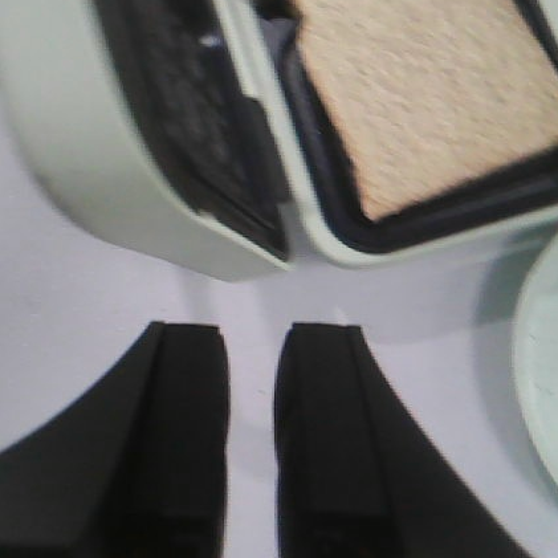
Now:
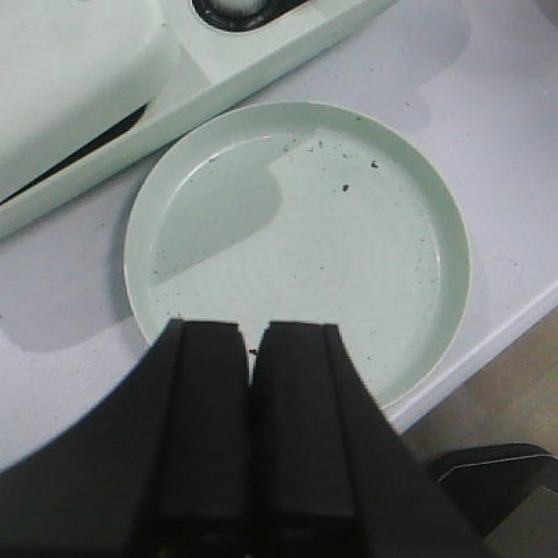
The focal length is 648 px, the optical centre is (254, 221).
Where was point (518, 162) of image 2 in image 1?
out of view
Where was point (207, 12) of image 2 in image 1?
out of view
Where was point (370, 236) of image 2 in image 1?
out of view
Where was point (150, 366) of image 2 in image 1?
on the gripper
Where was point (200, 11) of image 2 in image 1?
out of view
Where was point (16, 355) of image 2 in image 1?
hidden
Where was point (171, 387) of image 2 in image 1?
on the gripper
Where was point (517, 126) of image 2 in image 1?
out of view
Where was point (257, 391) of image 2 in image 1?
on the gripper
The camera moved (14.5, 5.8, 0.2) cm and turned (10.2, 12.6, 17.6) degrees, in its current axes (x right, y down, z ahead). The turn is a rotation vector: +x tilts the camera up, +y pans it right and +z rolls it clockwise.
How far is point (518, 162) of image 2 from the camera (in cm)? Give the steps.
Same point in image 1: out of view, so can't triangulate
Depth ≈ 39.1 cm
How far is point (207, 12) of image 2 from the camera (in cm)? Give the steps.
Same point in image 1: out of view, so can't triangulate
Depth ≈ 35.6 cm
